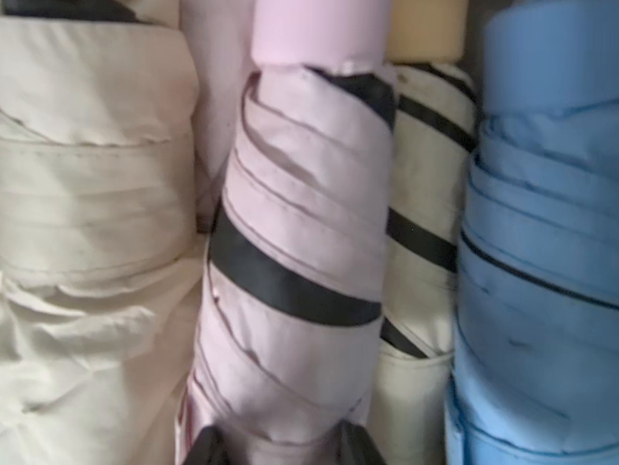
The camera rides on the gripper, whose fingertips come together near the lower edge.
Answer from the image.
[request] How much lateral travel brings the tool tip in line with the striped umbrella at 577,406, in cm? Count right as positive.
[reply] +6.9
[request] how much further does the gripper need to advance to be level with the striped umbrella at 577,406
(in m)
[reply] 0.006
